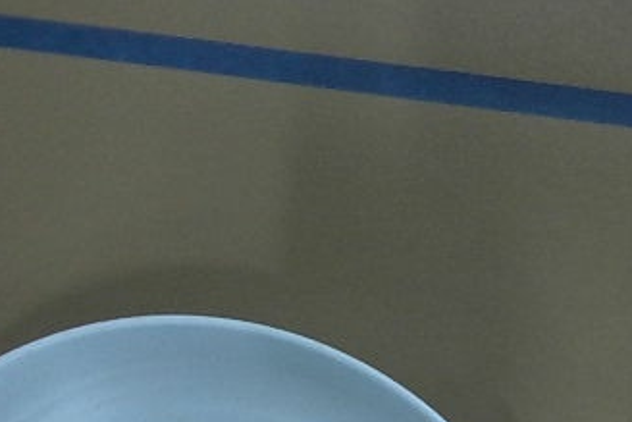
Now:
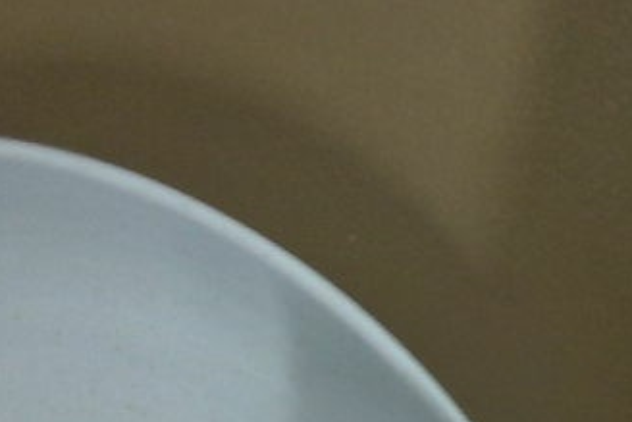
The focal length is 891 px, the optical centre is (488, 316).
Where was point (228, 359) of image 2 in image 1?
out of view
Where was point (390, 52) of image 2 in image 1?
[383, 251]
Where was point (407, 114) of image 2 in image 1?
[394, 284]
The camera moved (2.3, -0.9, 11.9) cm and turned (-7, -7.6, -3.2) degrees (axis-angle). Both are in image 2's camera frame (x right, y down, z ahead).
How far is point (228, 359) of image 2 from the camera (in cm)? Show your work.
Same point in image 1: out of view, so can't triangulate
Depth by eye ≈ 15.5 cm
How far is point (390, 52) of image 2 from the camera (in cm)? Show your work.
Same point in image 1: (383, 251)
Lens distortion: small
Corrected for the turn = (383, 251) rotated by (7, 7.6, 3.2) degrees = (508, 138)
Parallax in x = 508 − 390 = 118 px
Pixels from centre = 508 − 488 = 20 px
Depth = (focal length × move right − pixels from centre × move ahead) / parallax = (891 × 2.3 − 20 × 11.9) / 118 = (2049.3 − 238) / 118 = 1811.3 / 118 = 15.3 cm
